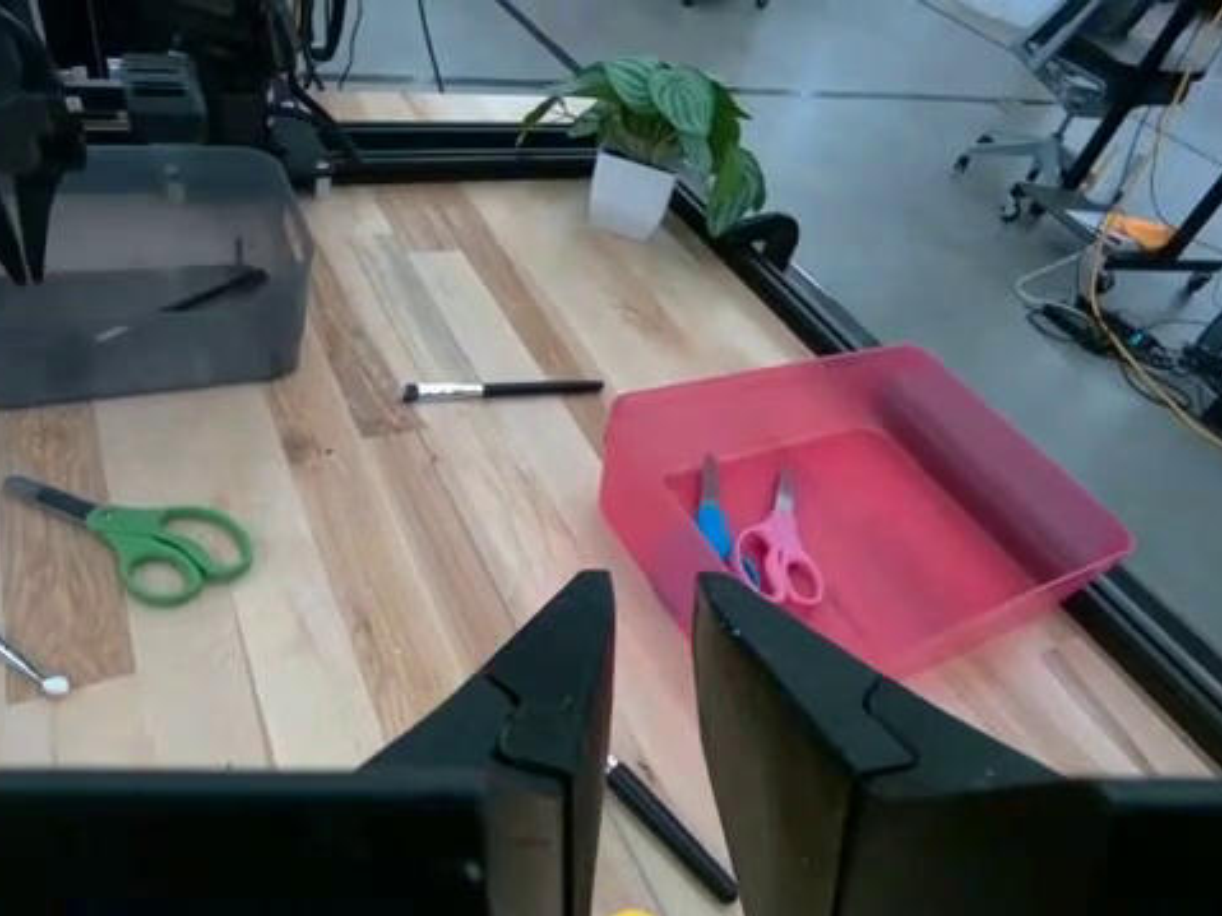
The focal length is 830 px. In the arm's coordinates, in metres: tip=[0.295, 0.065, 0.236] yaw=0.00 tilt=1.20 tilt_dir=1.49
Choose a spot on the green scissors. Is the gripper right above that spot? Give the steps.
Green scissors: pixel (131, 526)
Spot straight below the gripper: below the image
Gap right in the image ≈ -0.181 m
Gap up in the image ≈ 0.202 m
Image right, in the arm's axes = (cos(yaw), sin(yaw)) = (cos(0.00), sin(0.00)) = (1.000, 0.000)
Image up, in the arm's axes = (-sin(yaw), cos(yaw)) = (0.000, 1.000)
Move = gap right * image right + gap up * image up = -0.181 * (1.000, 0.000) + 0.202 * (0.000, 1.000) = (-0.181, 0.202) m
Goal = tip + move = (0.295, 0.065) + (-0.181, 0.202) = (0.114, 0.267) m
Length of the move = sqrt((-0.181)^2 + 0.202^2) = 0.271 m
Lined up (within 0.02 m)? 0.271 >= 0.02, so no
